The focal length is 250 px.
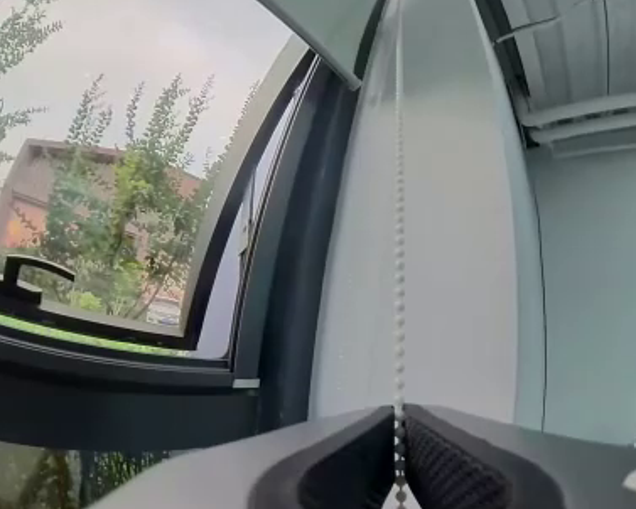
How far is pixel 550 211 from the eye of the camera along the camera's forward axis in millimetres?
1224

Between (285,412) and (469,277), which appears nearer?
(469,277)

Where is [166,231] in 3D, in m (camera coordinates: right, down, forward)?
(-0.263, -0.042, 0.442)

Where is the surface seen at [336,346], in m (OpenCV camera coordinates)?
(0.018, 0.104, 0.280)

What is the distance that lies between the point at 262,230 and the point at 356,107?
0.282 metres

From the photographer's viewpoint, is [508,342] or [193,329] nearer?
[508,342]

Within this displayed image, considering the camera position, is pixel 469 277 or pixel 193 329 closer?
pixel 469 277

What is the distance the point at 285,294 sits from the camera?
0.314 meters

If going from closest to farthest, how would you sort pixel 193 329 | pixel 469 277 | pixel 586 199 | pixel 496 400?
pixel 496 400
pixel 469 277
pixel 193 329
pixel 586 199

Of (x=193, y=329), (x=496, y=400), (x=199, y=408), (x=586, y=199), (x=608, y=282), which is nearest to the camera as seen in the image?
(x=496, y=400)

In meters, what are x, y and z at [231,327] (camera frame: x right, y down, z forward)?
(-0.105, 0.085, 0.305)

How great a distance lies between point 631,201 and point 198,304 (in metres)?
2.206

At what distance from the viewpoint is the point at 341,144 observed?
15.40 inches

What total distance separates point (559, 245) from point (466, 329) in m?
1.647

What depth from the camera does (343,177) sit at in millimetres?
376

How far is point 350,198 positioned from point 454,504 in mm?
335

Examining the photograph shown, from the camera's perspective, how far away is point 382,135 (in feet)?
1.126

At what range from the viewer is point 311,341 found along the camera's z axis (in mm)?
303

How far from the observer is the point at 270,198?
0.344 meters

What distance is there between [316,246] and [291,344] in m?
0.124

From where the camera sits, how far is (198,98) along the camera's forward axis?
45.8 centimetres

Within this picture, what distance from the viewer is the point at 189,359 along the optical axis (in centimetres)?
26.9

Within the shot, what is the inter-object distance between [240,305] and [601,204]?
2.009 m
